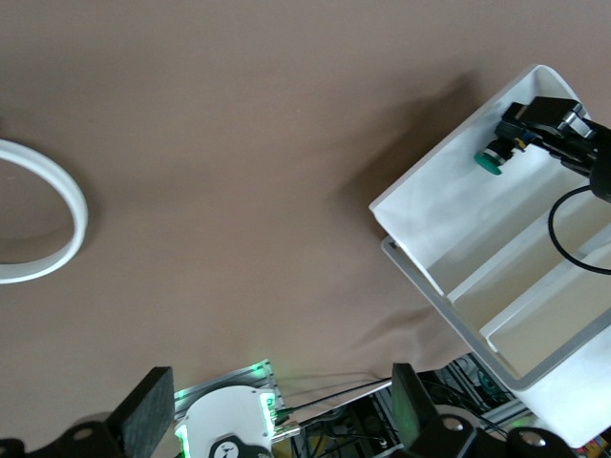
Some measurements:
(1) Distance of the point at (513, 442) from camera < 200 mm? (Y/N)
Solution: Y
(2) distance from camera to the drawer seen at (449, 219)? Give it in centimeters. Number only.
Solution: 52.5
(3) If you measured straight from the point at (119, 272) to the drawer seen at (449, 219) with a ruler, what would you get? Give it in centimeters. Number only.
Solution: 45.4
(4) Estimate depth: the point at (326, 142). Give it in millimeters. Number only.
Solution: 474
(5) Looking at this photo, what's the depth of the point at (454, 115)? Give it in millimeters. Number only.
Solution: 517
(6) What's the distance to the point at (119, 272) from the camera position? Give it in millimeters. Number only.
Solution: 479
